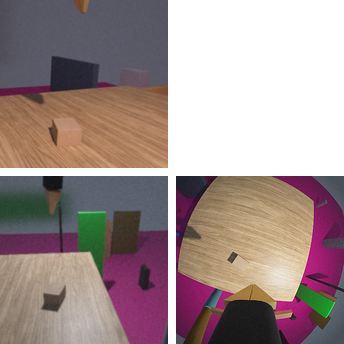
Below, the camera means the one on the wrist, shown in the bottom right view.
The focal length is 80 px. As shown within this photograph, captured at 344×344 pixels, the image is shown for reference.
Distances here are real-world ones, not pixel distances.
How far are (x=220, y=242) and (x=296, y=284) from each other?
2.056ft

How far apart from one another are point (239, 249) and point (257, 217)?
0.236 metres

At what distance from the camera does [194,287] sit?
1.219 m

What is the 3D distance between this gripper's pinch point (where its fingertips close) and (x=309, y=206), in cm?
85.6

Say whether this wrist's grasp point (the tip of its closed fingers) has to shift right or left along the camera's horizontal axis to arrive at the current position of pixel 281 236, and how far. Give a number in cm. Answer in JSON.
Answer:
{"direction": "right", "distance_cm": 16.0}

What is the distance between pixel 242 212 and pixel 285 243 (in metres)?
0.353

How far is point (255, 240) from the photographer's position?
0.475 m

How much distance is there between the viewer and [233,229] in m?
0.440

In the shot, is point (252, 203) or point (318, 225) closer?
point (252, 203)

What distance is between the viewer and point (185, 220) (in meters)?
1.036

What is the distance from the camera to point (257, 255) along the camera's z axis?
48.6 centimetres

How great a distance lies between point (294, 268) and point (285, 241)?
0.699ft

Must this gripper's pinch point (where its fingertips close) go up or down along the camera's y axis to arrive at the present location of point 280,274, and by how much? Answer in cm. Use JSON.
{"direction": "down", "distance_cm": 4.5}

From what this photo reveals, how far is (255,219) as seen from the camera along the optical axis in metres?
0.461

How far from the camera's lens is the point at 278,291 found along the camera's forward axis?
544mm

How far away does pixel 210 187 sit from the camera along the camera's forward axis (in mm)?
353

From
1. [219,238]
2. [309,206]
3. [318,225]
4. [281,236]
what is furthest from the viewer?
[318,225]

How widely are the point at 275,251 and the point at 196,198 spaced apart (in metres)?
2.105

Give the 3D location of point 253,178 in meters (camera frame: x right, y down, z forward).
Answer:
(-0.046, -0.675, 0.418)

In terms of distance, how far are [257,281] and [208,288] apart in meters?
1.369

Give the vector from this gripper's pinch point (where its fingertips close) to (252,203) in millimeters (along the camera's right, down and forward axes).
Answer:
(-32, -440, 281)

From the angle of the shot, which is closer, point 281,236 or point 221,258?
point 221,258

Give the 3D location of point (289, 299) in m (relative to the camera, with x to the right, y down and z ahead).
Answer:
(0.243, 0.325, 0.576)

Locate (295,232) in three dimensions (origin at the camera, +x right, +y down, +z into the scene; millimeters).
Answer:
(268, -204, 531)

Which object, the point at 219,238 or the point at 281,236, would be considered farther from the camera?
the point at 281,236

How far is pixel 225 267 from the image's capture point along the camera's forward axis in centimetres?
45.0

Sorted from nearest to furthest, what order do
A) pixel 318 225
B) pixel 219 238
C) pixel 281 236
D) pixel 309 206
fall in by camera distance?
pixel 219 238 < pixel 281 236 < pixel 309 206 < pixel 318 225
